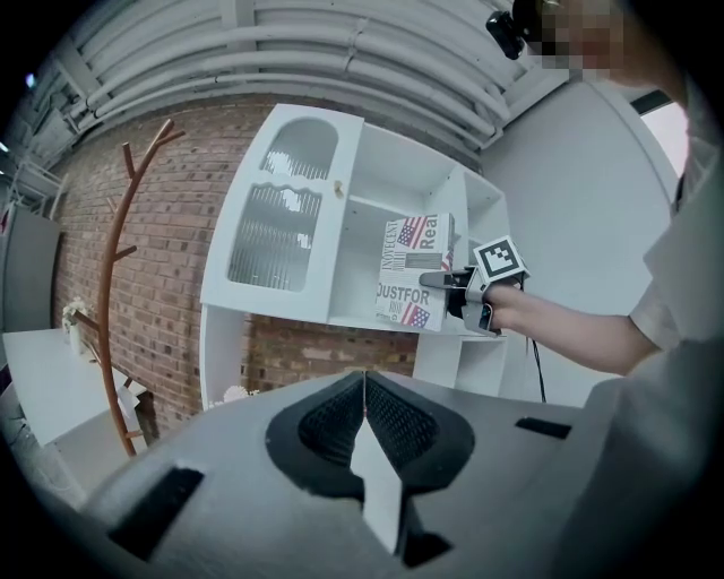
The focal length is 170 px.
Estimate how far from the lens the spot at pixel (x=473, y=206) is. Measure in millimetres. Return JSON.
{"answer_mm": 726}
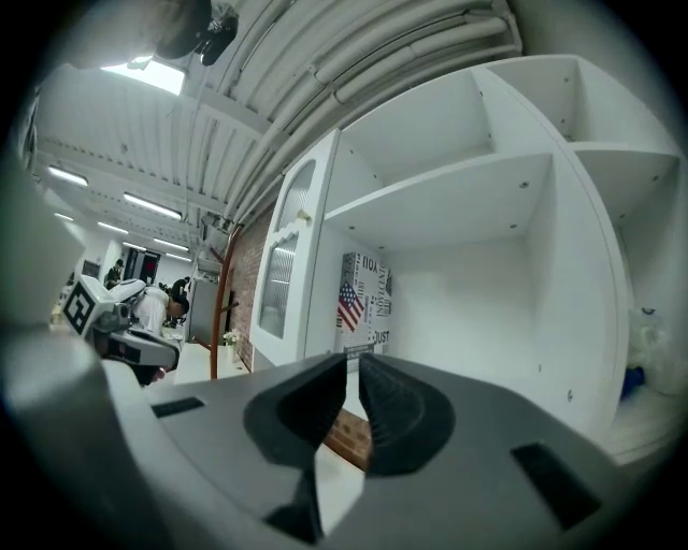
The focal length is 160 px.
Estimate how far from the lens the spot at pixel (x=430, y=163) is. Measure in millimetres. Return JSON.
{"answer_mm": 430}
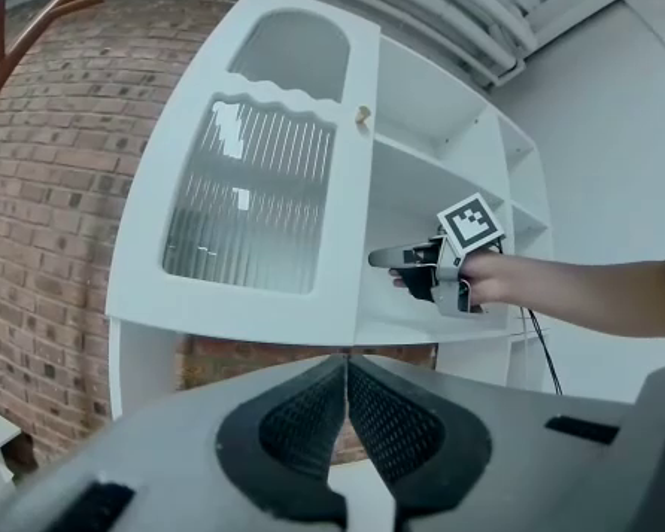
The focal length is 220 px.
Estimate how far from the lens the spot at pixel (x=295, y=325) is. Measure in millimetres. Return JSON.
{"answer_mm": 259}
